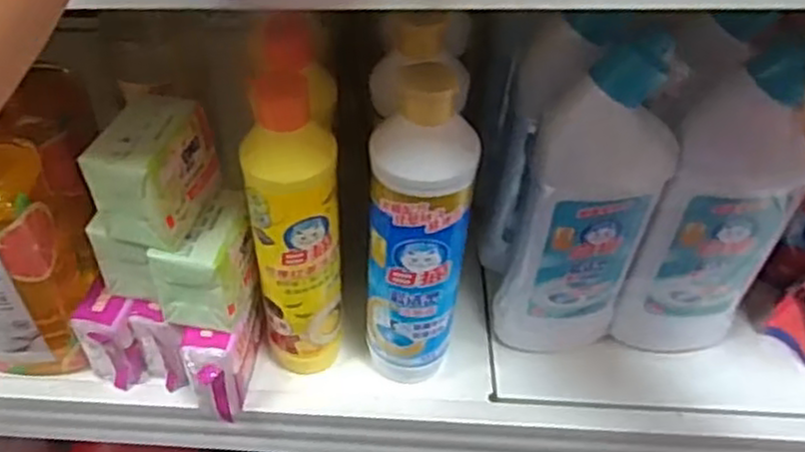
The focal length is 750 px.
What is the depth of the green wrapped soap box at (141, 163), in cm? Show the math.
Edge pixels: (149, 95), (149, 247)
True size ≈ 9.3 cm
Size in pixels = 247 − 95 = 152 px
Distance = focal length × true size ÷ size in pixels = 750 × 9.3 ÷ 152 = 45.9 cm
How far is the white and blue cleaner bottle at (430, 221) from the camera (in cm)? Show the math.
Edge pixels: (426, 62), (420, 381)
True size ≈ 19.5 cm
Size in pixels = √((426 − 420)² + (381 − 62)²) = 319 px
Distance = focal length × true size ÷ size in pixels = 750 × 19.5 ÷ 319 = 45.8 cm
